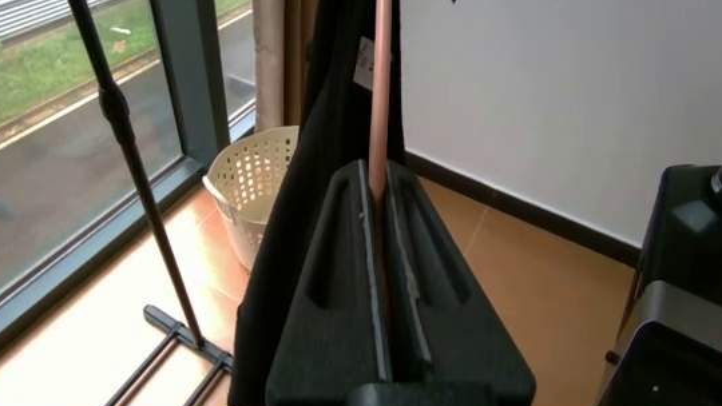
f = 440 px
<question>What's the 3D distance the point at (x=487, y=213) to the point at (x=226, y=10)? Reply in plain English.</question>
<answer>distance from the point at (x=487, y=213) to the point at (x=226, y=10) is roughly 3.8 ft</answer>
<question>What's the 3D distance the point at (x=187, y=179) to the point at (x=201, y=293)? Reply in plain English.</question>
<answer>distance from the point at (x=187, y=179) to the point at (x=201, y=293) is roughly 1.5 ft</answer>
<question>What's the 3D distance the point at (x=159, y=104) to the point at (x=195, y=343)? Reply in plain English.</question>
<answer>distance from the point at (x=159, y=104) to the point at (x=195, y=343) is roughly 2.5 ft</answer>
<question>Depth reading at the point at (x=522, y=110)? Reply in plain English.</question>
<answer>The distance between the camera and the point at (x=522, y=110) comes out to 4.6 ft.</answer>
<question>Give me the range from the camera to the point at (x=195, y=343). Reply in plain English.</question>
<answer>The point at (x=195, y=343) sits 3.7 ft from the camera.</answer>
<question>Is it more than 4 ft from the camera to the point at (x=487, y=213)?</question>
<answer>yes</answer>
